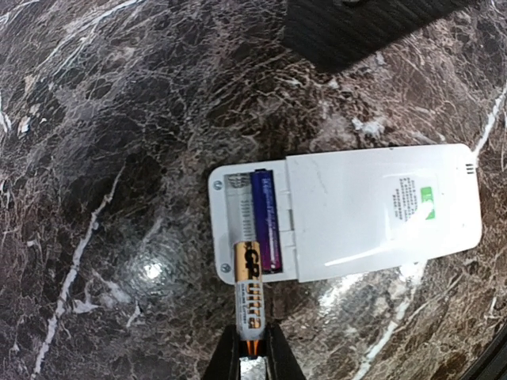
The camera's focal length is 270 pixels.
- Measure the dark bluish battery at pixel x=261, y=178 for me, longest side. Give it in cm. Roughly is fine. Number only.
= 4
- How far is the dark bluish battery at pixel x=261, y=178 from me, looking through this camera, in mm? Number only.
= 115
